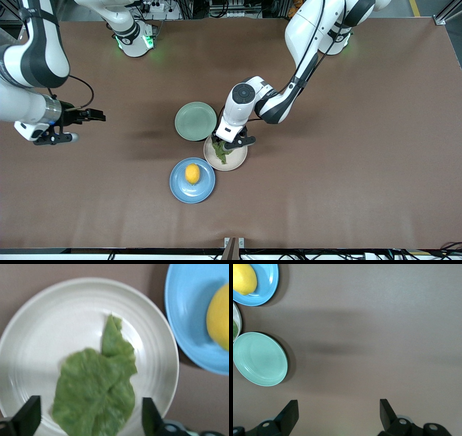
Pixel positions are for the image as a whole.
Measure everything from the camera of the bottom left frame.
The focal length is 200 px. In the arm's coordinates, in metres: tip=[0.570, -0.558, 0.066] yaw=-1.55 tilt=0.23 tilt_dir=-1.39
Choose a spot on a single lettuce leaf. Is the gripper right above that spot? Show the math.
Single lettuce leaf: pixel (95, 399)
Going straight down, the gripper lands at: (83, 387)
Error right in the image ≈ 0.013 m
Error up in the image ≈ -0.013 m
Image right, in the arm's axes = (cos(yaw), sin(yaw)) = (cos(-1.55), sin(-1.55)) = (0.021, -1.000)
Image up, in the arm's axes = (-sin(yaw), cos(yaw)) = (1.000, 0.021)
Move = error right × image right + error up × image up = 0.013 × (0.021, -1.000) + (-0.013) × (1.000, 0.021) = (-0.013, -0.013) m
New position = tip + move = (0.570, -0.558) + (-0.013, -0.013) = (0.557, -0.571) m
Length of the move = √((-0.013)² + (-0.013)²) = 0.018 m
Lined up (within 0.02 m)? 0.018 < 0.02, so yes
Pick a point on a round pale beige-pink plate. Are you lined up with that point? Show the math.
Round pale beige-pink plate: pixel (41, 332)
Going straight down, the gripper lands at: (83, 387)
Error right in the image ≈ -0.043 m
Error up in the image ≈ 0.063 m
Image right, in the arm's axes = (cos(yaw), sin(yaw)) = (cos(-1.55), sin(-1.55)) = (0.021, -1.000)
Image up, in the arm's axes = (-sin(yaw), cos(yaw)) = (1.000, 0.021)
Move = error right × image right + error up × image up = -0.043 × (0.021, -1.000) + 0.063 × (1.000, 0.021) = (0.062, 0.044) m
New position = tip + move = (0.570, -0.558) + (0.062, 0.044) = (0.632, -0.514) m
Length of the move = √(0.062² + 0.044²) = 0.076 m
Lined up (within 0.02 m)? 0.076 ≥ 0.02, so no
